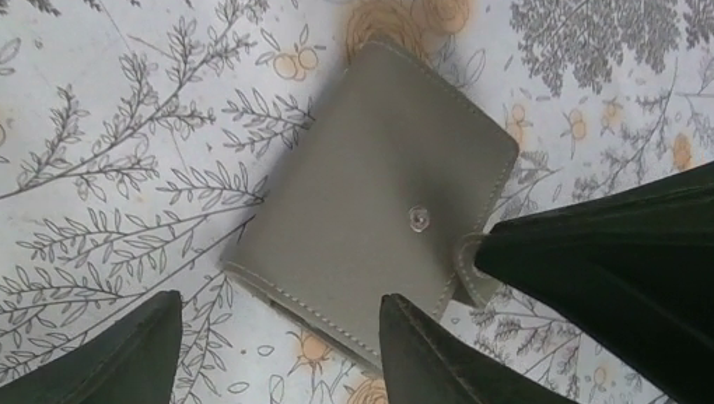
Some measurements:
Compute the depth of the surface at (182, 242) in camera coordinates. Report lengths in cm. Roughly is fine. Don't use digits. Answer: Nineteen centimetres
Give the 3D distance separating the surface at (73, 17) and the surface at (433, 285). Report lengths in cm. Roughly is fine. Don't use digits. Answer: Fourteen centimetres
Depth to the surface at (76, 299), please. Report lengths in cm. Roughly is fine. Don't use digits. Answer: Seventeen centimetres
